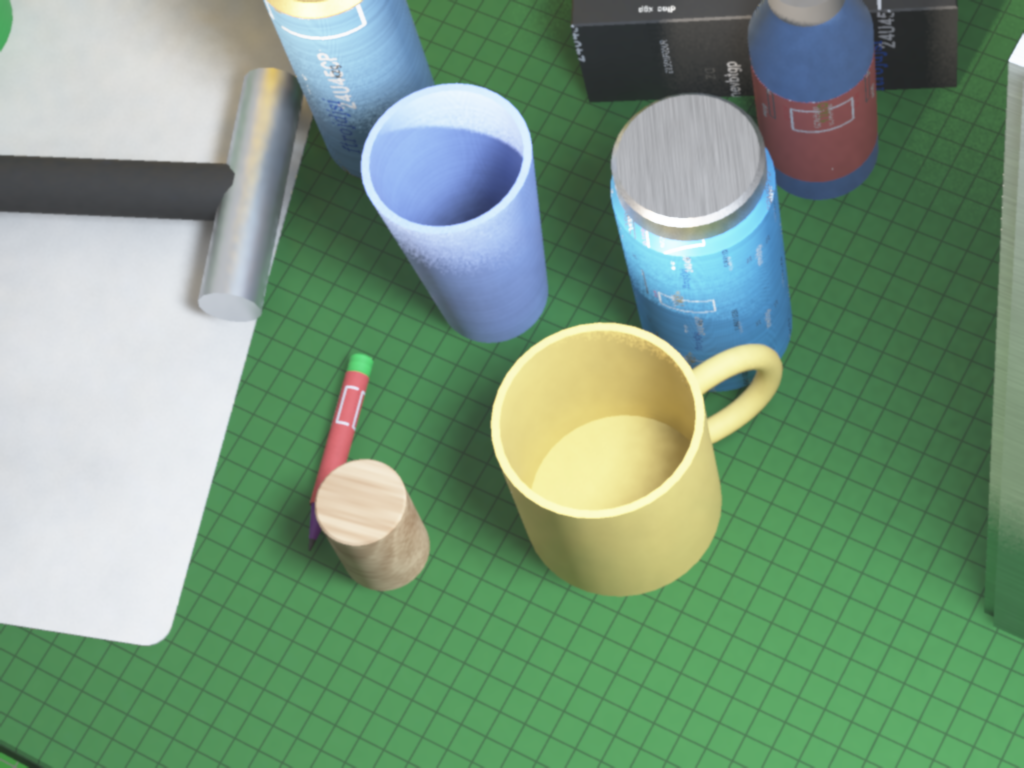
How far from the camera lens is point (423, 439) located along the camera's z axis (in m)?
1.01

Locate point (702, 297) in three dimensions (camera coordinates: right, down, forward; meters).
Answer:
(0.071, -0.032, 0.920)

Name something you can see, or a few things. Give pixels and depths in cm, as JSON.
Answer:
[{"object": "hammer", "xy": [188, 192], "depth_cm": 105.1}, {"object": "cylinder", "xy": [372, 524], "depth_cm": 94.2}]

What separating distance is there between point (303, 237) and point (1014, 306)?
432 mm

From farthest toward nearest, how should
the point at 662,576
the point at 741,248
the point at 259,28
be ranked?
the point at 259,28
the point at 662,576
the point at 741,248

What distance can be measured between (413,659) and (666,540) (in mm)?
116

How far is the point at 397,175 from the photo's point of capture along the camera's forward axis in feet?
3.18

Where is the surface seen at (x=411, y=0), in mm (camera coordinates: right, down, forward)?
(-45, -172, 1106)

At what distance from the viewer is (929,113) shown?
1.04 metres

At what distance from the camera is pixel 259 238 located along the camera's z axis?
1.04 m

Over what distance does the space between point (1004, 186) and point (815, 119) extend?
0.33m

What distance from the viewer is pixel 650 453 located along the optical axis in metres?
0.99

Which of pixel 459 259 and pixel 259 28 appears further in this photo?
pixel 259 28

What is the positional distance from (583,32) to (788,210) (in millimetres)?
113

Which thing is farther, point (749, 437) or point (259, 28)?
point (259, 28)

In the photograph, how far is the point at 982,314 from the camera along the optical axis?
997 millimetres

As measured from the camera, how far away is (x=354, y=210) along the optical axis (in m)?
1.06

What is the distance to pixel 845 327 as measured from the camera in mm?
1004
